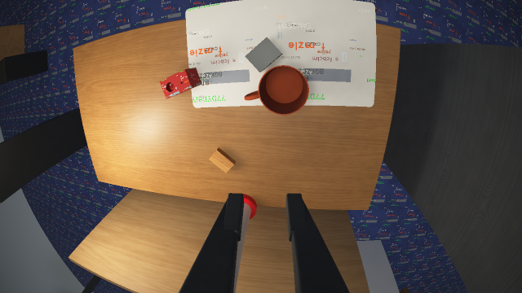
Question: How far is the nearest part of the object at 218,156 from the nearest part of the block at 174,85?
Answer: 17 centimetres

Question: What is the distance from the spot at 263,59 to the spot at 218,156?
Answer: 27 centimetres

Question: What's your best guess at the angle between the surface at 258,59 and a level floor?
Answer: 0 deg

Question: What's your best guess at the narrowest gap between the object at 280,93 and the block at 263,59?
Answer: 1 centimetre

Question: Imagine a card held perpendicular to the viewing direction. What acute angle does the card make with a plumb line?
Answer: 66 deg

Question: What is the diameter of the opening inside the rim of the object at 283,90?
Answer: 9 centimetres

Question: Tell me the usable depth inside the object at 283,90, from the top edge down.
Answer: 9 centimetres

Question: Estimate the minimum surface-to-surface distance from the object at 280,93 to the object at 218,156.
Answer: 17 centimetres

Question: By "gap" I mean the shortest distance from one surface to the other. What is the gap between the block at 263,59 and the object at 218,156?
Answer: 23 centimetres

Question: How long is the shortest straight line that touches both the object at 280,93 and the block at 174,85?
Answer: 12 centimetres

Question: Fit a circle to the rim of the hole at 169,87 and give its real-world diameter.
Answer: 2 centimetres

